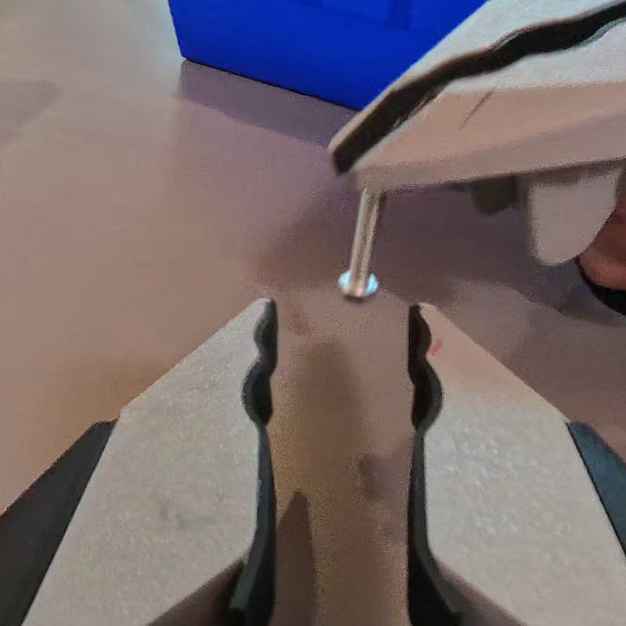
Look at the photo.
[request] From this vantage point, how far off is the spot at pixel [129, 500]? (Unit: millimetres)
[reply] approx. 79 mm
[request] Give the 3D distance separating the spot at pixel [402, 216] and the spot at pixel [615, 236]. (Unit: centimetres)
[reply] approx. 10.9 cm
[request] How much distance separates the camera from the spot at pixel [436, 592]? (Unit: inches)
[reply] approx. 2.6 in
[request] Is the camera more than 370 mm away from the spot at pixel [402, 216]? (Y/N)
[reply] N
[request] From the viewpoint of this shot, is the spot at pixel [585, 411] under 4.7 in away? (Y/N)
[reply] N
